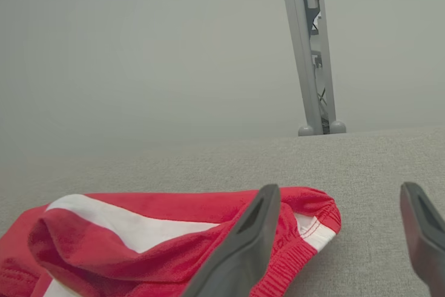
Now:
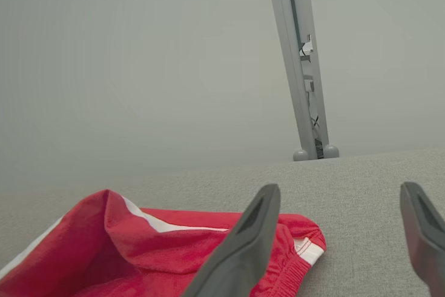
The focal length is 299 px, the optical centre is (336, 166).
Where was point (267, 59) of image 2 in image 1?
[272, 26]
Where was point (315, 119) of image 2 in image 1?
[321, 93]
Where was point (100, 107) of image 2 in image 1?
[96, 77]
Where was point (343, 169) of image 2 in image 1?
[354, 145]
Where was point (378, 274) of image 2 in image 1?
[397, 259]
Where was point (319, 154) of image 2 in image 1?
[326, 130]
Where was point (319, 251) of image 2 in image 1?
[329, 233]
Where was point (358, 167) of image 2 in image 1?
[370, 143]
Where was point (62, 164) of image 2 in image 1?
[58, 137]
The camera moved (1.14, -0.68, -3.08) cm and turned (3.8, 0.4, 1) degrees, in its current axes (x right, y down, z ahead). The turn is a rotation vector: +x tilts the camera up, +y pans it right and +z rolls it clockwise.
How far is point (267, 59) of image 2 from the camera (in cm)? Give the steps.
Match in image 1: (272, 26)
Lens distortion: small
Without the rotation = (272, 26) rotated by (-3.8, -0.4, -1) degrees = (269, 50)
Disparity in y = 50 - 59 = -9 px, too small to triangulate
Estimated depth: about 65.3 cm
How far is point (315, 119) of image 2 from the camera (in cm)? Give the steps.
Match in image 1: (321, 93)
Lens distortion: small
Without the rotation = (321, 93) rotated by (-3.8, -0.4, -1) degrees = (318, 114)
Disparity in y = 114 - 119 = -5 px, too small to triangulate
Estimated depth: about 74.2 cm
